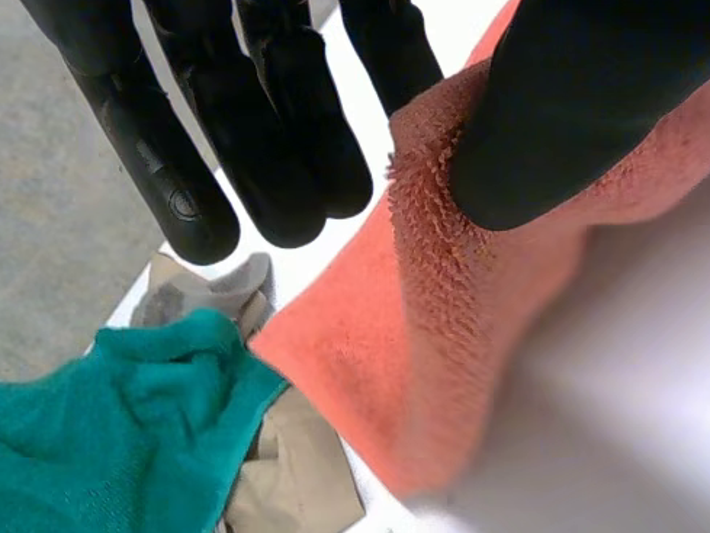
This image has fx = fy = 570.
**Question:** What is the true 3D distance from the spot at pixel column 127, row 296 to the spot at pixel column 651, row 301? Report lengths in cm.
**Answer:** 65.6 cm

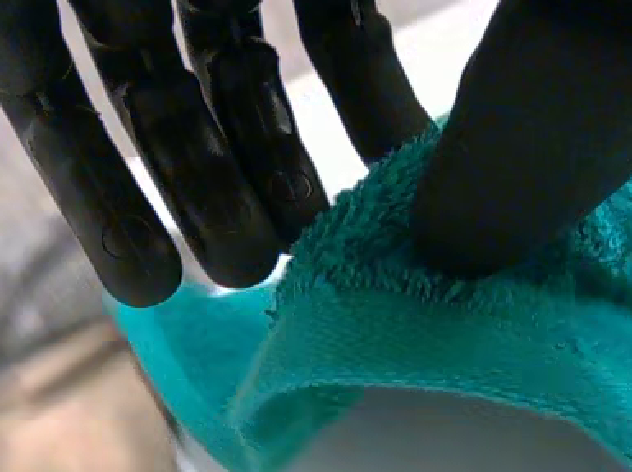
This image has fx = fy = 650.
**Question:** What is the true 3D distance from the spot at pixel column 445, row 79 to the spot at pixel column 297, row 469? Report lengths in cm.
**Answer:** 37.5 cm

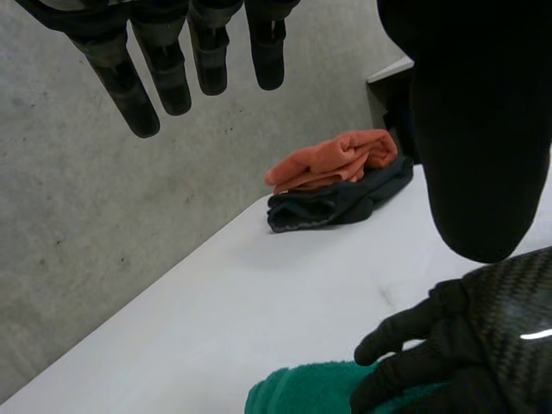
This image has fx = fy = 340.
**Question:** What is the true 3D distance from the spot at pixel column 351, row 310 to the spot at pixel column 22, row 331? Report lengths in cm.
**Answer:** 51.7 cm

